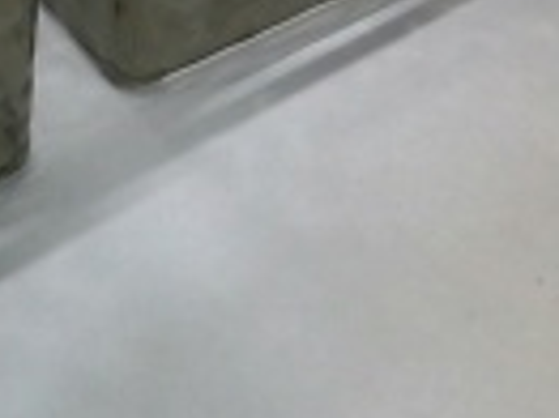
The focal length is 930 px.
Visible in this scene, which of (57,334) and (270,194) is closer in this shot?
(57,334)

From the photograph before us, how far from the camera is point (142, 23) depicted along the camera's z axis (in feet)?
0.80

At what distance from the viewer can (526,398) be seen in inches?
9.18

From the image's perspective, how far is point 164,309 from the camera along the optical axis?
0.23m

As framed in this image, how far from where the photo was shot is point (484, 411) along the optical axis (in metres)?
0.23

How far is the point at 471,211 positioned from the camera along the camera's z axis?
0.26 m

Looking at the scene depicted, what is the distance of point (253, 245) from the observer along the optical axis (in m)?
0.24

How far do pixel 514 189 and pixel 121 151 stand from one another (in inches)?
4.48

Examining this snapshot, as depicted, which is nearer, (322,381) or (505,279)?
(322,381)

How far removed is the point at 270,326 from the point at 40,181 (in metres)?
0.07

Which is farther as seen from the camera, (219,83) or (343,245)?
(219,83)

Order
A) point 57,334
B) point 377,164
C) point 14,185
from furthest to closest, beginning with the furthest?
point 377,164 → point 14,185 → point 57,334

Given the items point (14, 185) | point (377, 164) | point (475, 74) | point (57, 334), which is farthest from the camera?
point (475, 74)

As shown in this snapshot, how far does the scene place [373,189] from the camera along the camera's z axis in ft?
0.86

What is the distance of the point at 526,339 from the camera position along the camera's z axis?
24.4 centimetres

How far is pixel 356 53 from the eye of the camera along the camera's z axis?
293 mm

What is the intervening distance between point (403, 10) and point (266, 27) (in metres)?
0.05

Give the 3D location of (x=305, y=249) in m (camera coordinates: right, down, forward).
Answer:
(0.006, 0.010, 0.245)

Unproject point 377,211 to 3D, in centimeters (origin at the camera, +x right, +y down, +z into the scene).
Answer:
(2.7, 0.0, 25.7)

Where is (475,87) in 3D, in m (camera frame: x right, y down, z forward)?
(0.062, -0.039, 0.294)

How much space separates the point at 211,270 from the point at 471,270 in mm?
71

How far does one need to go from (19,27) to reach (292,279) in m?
0.09

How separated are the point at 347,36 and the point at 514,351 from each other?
0.11 metres
